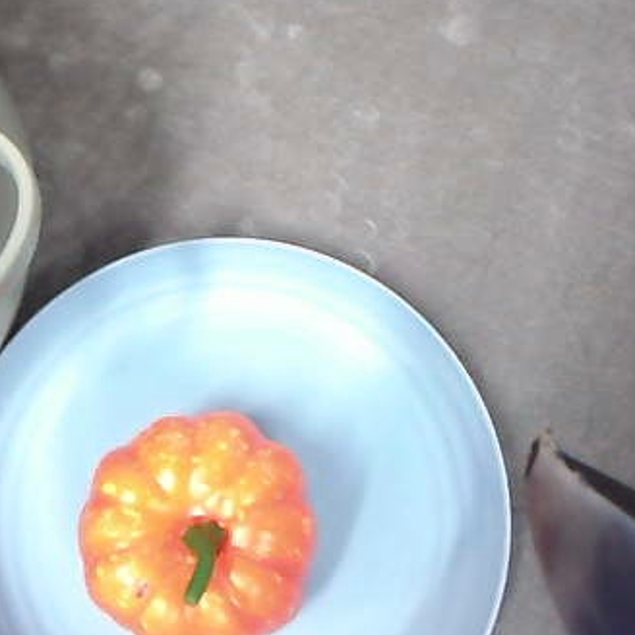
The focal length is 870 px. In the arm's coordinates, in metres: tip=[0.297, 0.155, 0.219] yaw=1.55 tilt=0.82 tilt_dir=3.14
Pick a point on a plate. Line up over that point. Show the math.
Plate: at (364, 378)
Going straight down, the gripper lands at: (225, 591)
Offset right in the image ≈ 0.053 m
Offset up in the image ≈ 0.086 m
Image right, in the arm's axes = (cos(yaw), sin(yaw)) = (cos(1.55), sin(1.55)) = (0.021, 1.000)
Image up, in the arm's axes = (-sin(yaw), cos(yaw)) = (-1.000, 0.021)
Move = offset right × image right + offset up × image up = 0.053 × (0.021, 1.000) + 0.086 × (-1.000, 0.021) = (-0.085, 0.055) m
Target = tip + move = (0.297, 0.155) + (-0.085, 0.055) = (0.212, 0.210) m
Distance to move = √((-0.085)² + 0.055²) = 0.101 m
Lined up already (within 0.02 m)? 0.101 ≥ 0.02, so no
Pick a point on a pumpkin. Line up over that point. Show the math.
Pumpkin: at (194, 533)
Going straight down, the gripper lands at: (225, 591)
Offset right in the image ≈ -0.010 m
Offset up in the image ≈ 0.016 m
Image right, in the arm's axes = (cos(yaw), sin(yaw)) = (cos(1.55), sin(1.55)) = (0.021, 1.000)
Image up, in the arm's axes = (-sin(yaw), cos(yaw)) = (-1.000, 0.021)
Move = offset right × image right + offset up × image up = -0.010 × (0.021, 1.000) + 0.016 × (-1.000, 0.021) = (-0.016, -0.010) m
Target = tip + move = (0.297, 0.155) + (-0.016, -0.010) = (0.281, 0.145) m
Distance to move = √((-0.016)² + (-0.010)²) = 0.019 m
Lined up already (within 0.02 m)? 0.019 < 0.02, so yes
